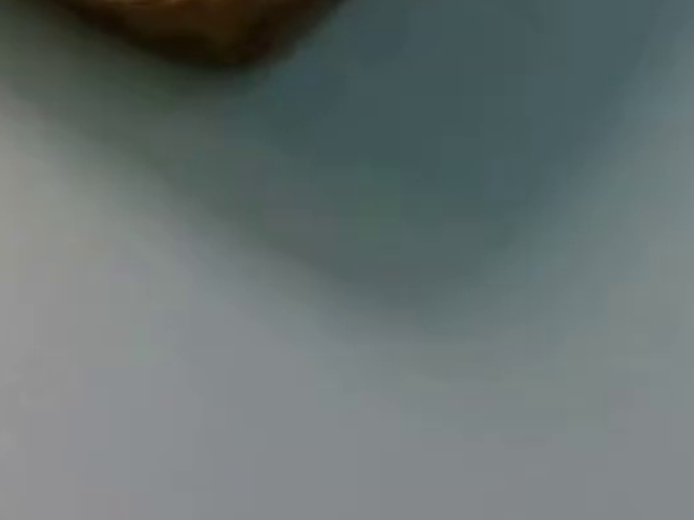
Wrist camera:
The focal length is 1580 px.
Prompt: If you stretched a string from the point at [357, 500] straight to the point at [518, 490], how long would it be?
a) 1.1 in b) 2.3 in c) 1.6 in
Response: c)

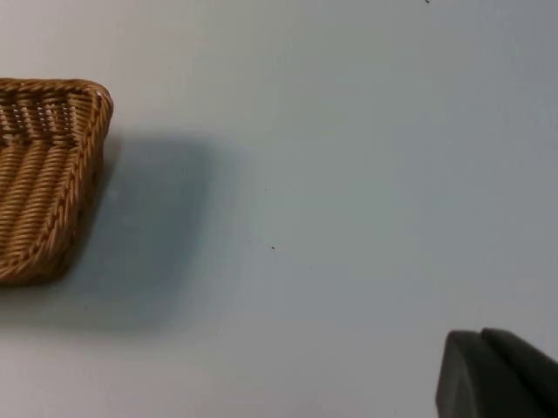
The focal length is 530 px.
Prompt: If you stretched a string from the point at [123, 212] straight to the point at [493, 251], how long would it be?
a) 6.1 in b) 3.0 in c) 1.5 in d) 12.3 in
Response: d)

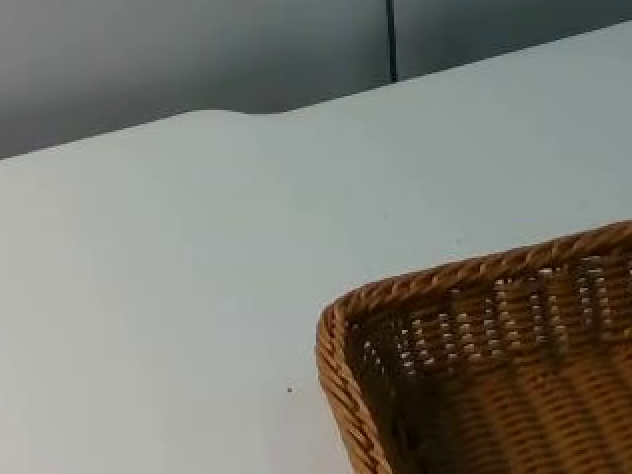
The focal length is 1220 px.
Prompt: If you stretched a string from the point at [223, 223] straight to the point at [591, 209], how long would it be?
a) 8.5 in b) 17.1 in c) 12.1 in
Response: a)

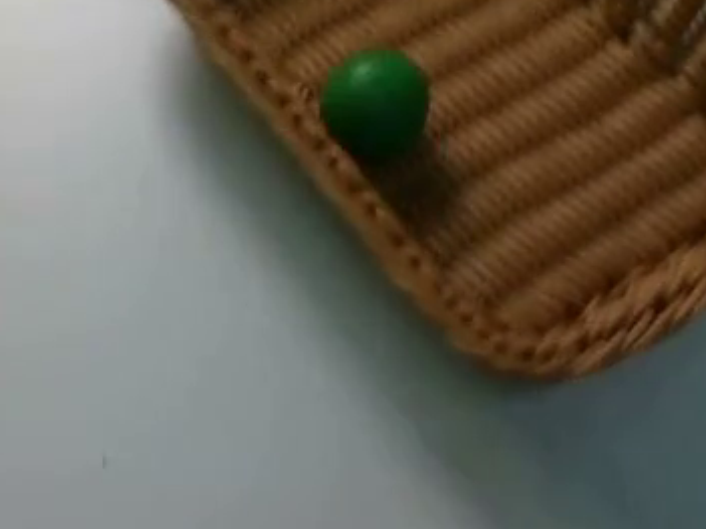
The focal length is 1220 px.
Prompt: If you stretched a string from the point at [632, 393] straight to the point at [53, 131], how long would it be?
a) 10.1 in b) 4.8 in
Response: a)

